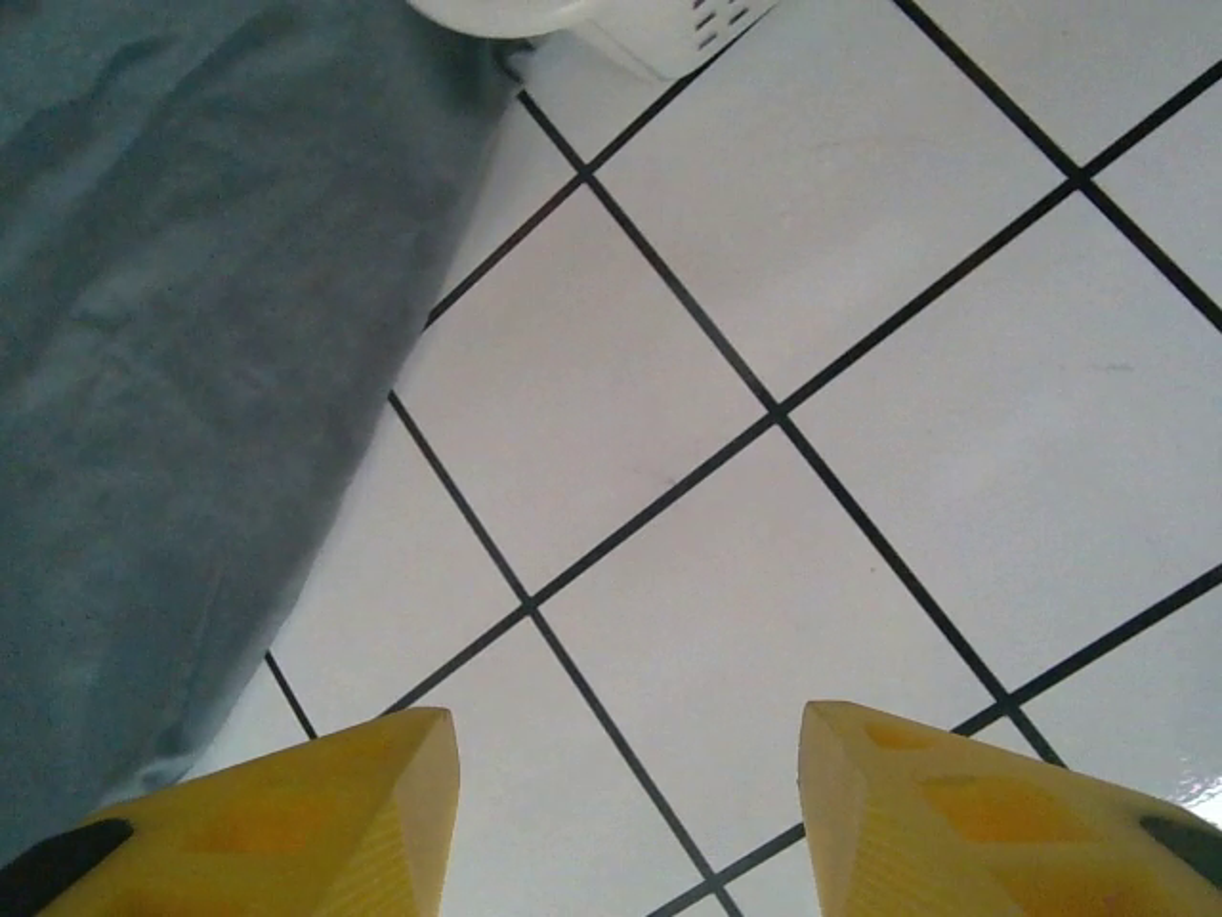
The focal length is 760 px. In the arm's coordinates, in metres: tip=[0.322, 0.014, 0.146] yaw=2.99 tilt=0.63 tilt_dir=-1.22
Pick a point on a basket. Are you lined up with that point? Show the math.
Basket: pixel (648, 29)
Going straight down, the gripper lands at: (777, 616)
Gap right in the image ~ -0.020 m
Gap up in the image ~ 0.153 m
Image right, in the arm's axes = (cos(yaw), sin(yaw)) = (cos(2.99), sin(2.99)) = (-0.989, 0.151)
Image up, in the arm's axes = (-sin(yaw), cos(yaw)) = (-0.151, -0.989)
Move = gap right * image right + gap up * image up = -0.020 * (-0.989, 0.151) + 0.153 * (-0.151, -0.989) = (-0.003, -0.154) m
New position = tip + move = (0.322, 0.014) + (-0.003, -0.154) = (0.319, -0.140) m
Distance to move = sqrt((-0.003)**2 + (-0.154)**2) = 0.154 m
Lined up (within 0.02 m)? 0.154 >= 0.02, so no
